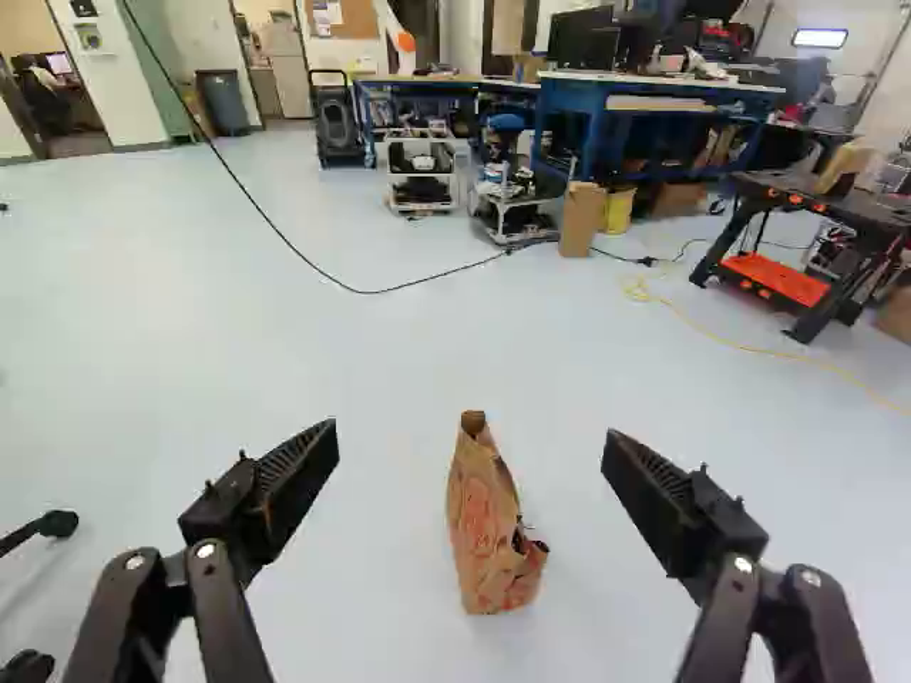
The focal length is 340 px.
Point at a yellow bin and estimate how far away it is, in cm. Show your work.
Position in the image: (619, 212)
Edge pixels: (617, 233), (621, 191)
Size in the image = √((621 − 617)² + (233 − 191)²) = 42 px
Physical size ≈ 31.2 cm
Depth = focal length × physical size ÷ size in the image = 340 × 31.2 ÷ 42 = 252.6 cm
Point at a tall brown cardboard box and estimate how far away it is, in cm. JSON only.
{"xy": [581, 221], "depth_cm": 223.3}
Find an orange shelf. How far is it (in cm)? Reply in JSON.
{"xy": [777, 279], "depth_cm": 188.4}
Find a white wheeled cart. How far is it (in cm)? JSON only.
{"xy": [423, 174], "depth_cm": 261.9}
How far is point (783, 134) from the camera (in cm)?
356.3
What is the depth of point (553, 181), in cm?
255.6
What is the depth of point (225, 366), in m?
1.442
